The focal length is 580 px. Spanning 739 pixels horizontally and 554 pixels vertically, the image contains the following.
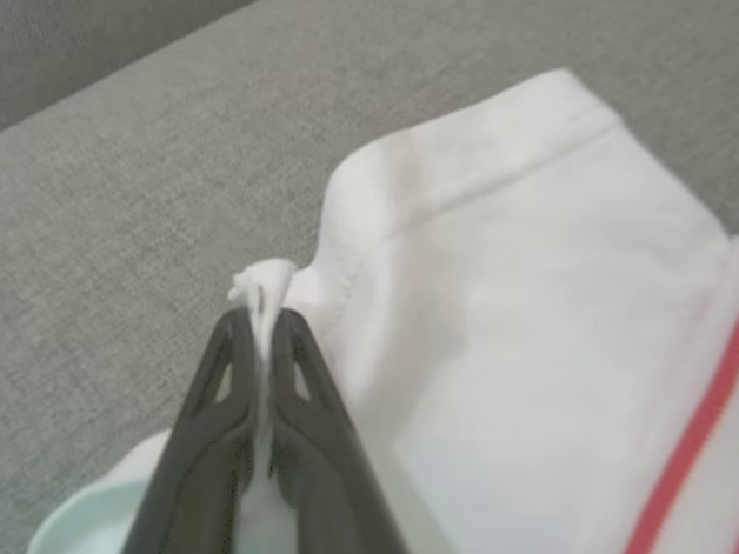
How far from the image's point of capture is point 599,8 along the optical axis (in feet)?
0.581

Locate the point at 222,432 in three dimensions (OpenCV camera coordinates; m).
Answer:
(-0.019, 0.021, 0.074)

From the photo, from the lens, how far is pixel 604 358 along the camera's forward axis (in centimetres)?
10.5

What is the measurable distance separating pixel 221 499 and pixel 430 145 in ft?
0.281

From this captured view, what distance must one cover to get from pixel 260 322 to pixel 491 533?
1.88 inches

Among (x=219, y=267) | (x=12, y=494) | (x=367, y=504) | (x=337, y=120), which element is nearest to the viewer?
(x=367, y=504)

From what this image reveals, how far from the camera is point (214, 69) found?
15.8 centimetres

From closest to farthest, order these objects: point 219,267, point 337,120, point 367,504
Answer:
point 367,504 → point 219,267 → point 337,120

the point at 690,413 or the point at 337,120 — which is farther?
the point at 337,120

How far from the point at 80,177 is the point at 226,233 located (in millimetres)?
44

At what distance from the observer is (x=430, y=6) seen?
17.5cm

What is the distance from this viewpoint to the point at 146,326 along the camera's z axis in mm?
110

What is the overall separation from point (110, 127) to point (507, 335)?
111mm

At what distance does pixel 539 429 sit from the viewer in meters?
0.099

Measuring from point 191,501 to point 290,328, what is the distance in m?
0.034

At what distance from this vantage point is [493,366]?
0.339 ft

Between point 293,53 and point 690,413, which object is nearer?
point 690,413

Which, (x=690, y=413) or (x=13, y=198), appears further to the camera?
(x=13, y=198)

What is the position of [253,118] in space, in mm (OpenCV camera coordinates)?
(-30, -41, 146)

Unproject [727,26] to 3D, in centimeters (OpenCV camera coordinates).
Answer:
(9.8, -6.9, 17.6)

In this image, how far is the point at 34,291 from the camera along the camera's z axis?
112 mm

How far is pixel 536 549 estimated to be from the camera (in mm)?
90
